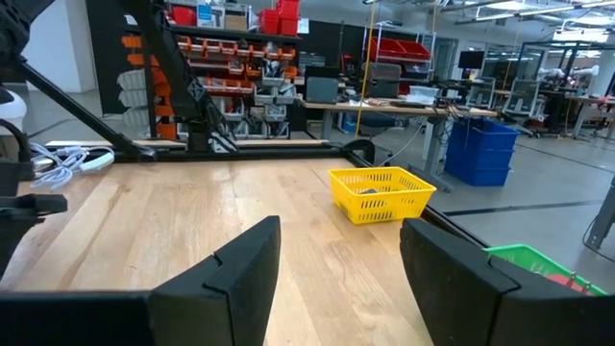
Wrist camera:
| the green basket at (538, 264) left-right offset from the fingertips (cm; use signs: + is right) | 23.7 |
| forward gap from the jaw tips along the gripper's pointing direction to the green basket at (538, 264) (cm) | 18.0 |
| Up or down in image to aim the jaws at the green basket at (538, 264) | down |
